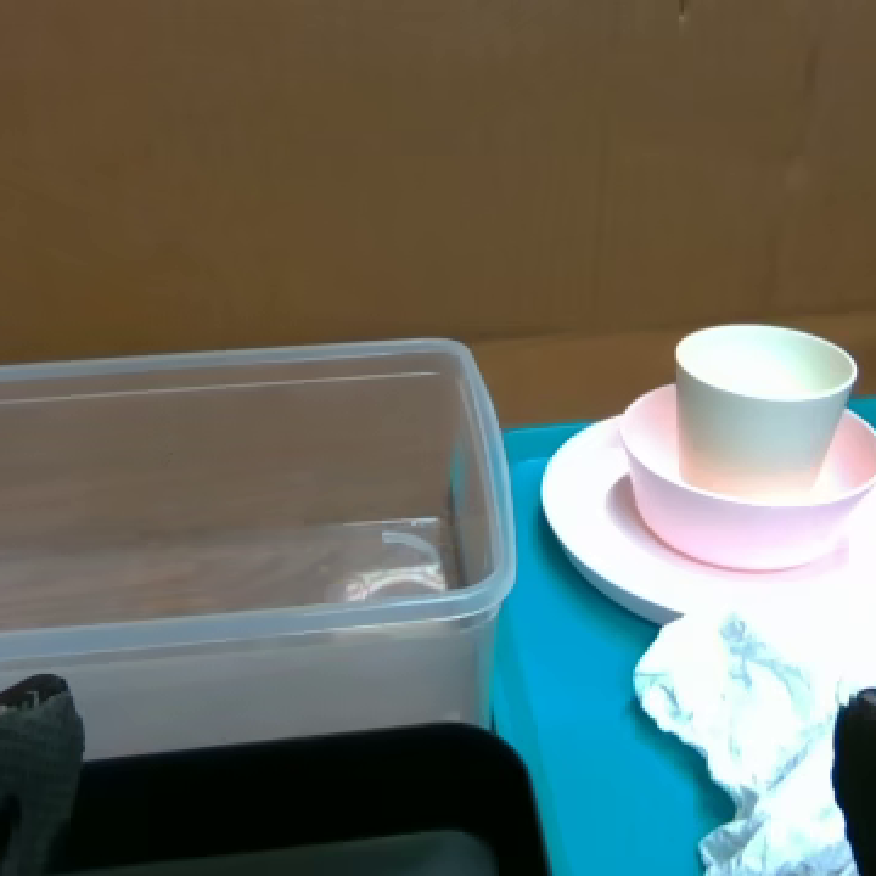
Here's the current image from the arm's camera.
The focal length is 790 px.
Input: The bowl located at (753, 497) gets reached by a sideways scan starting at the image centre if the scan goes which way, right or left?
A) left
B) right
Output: B
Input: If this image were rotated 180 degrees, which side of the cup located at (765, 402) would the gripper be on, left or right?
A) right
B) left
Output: A
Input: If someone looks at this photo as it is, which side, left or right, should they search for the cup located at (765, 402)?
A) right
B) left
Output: A
